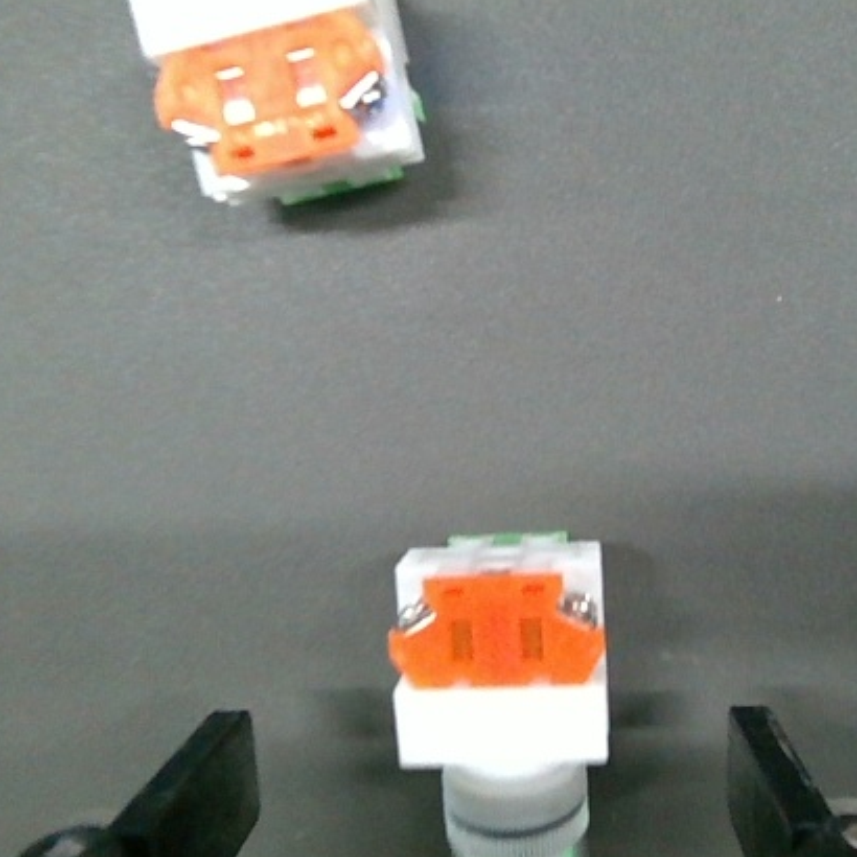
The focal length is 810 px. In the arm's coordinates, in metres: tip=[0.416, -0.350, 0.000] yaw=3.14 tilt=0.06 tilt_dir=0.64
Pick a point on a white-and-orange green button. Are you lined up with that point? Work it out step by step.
White-and-orange green button: at (496, 709)
Going straight down, the gripper lands at: (494, 762)
Gap right in the picture ≈ 0.003 m
Gap up in the picture ≈ 0.021 m
Picture right, in the arm's axes = (cos(yaw), sin(yaw)) = (cos(3.14), sin(3.14)) = (-1.000, 0.002)
Picture up, in the arm's axes = (-sin(yaw), cos(yaw)) = (-0.002, -1.000)
Move = gap right × picture right + gap up × picture up = 0.003 × (-1.000, 0.002) + 0.021 × (-0.002, -1.000) = (-0.003, -0.021) m
New position = tip + move = (0.416, -0.350) + (-0.003, -0.021) = (0.413, -0.371) m
Length of the move = √((-0.003)² + (-0.021)²) = 0.021 m
Lined up (within 0.02 m)? 0.021 ≥ 0.02, so no
